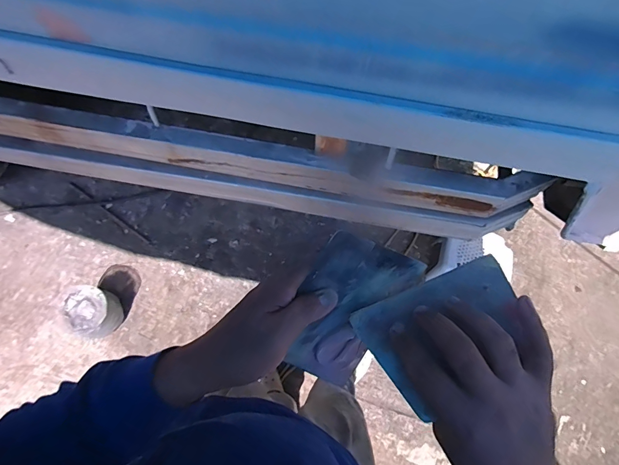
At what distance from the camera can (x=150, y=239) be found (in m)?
1.60

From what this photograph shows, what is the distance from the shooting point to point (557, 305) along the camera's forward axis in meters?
1.60

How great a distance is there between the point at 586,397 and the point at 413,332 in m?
1.66

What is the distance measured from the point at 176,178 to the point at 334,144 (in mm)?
458

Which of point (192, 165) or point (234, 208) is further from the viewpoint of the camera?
point (234, 208)

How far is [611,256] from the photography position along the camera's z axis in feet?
5.57

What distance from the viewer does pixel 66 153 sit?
3.121 feet

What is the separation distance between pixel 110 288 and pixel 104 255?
0.15 m

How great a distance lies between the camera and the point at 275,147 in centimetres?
77.1

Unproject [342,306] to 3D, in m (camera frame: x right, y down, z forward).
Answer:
(0.029, 0.064, 0.328)

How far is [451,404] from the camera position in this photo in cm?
26.3

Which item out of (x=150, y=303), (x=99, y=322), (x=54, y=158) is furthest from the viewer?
(x=150, y=303)

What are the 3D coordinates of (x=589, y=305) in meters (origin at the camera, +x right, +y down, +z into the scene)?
(1.222, 0.316, 1.632)

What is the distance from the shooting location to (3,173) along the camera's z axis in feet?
5.09

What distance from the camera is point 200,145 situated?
30.60 inches

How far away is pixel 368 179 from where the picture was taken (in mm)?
784

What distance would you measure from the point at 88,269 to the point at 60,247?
0.15m

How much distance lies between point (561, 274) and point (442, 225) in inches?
45.41

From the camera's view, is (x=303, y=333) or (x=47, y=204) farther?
(x=47, y=204)

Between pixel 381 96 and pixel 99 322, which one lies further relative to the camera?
pixel 99 322

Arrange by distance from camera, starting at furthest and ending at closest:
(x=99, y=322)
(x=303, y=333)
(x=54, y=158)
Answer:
(x=99, y=322) > (x=54, y=158) > (x=303, y=333)

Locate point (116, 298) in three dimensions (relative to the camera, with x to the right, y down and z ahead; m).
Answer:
(-0.746, 0.254, 1.450)

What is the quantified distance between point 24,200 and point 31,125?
1007 millimetres
